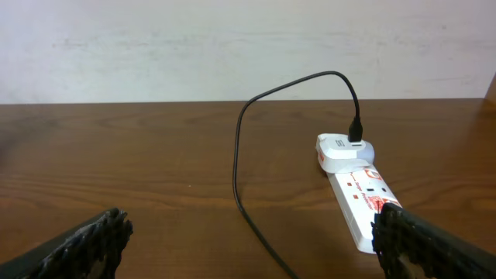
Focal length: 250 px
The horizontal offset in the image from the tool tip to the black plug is 5.7 inches to the right.
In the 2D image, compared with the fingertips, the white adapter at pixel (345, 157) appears higher.
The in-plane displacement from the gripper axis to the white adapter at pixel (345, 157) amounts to 5.0 inches to the right and 3.4 inches down.
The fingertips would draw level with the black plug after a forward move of 9.4 inches.
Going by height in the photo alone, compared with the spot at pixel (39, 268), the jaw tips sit higher.
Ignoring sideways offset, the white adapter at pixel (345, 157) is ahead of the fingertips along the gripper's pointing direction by 8.5 inches.
